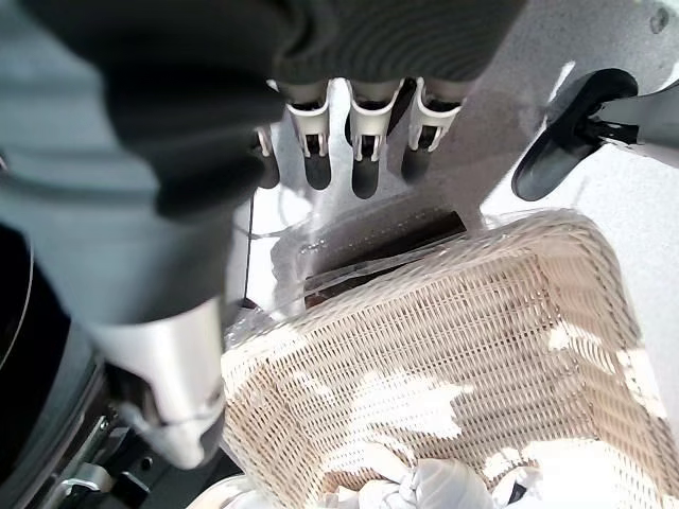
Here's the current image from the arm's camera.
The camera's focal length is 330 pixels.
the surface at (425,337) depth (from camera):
13.3 inches
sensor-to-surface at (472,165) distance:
22.6 inches
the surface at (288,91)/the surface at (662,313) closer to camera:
the surface at (288,91)
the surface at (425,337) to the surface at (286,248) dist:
15.5 inches
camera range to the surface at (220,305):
2.9 inches
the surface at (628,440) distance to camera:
11.2 inches
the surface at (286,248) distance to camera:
26.4 inches
